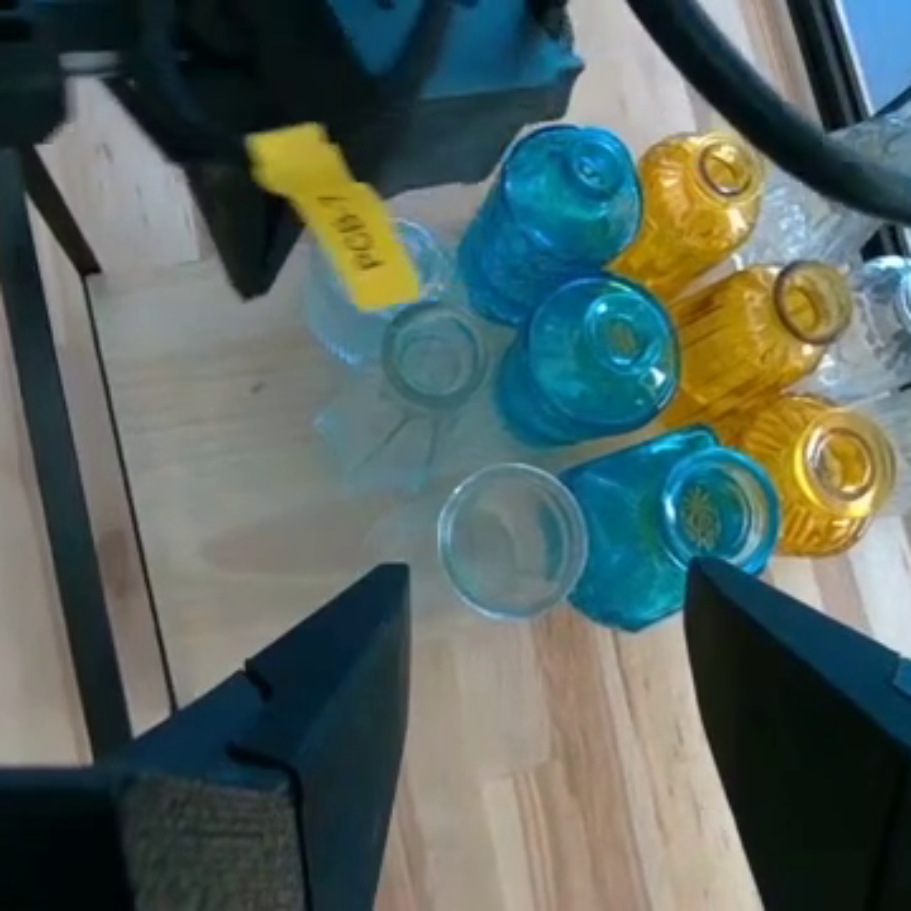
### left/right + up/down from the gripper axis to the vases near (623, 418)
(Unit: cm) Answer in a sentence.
To line the gripper up with the vases near (623, 418) in its own frame, it should move 4.9 centimeters to the right and 4.6 centimeters down.

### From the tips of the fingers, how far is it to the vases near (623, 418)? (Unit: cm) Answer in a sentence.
From the fingertips, the distance to the vases comes to 22.6 centimeters.

